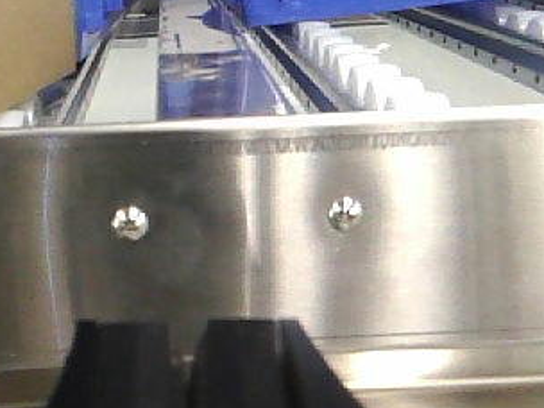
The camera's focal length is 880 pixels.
Between the roller lane located at [367, 68] and the surface at [373, 364], which is further from where the shot was taken?
a) the surface at [373, 364]
b) the roller lane located at [367, 68]
-> b)
Between the surface at [482, 20] and the surface at [126, 192], which is further from where the shot was taken?
a) the surface at [482, 20]
b) the surface at [126, 192]
-> a)
Find the distance between the surface at [154, 170] and the camera.
a) 48.3 cm
b) 22.0 cm
-> b)
Report the depth value at the surface at [451, 362].
a) 6.6 cm
b) 24.6 cm
c) 10.2 cm
d) 15.8 cm
-> b)
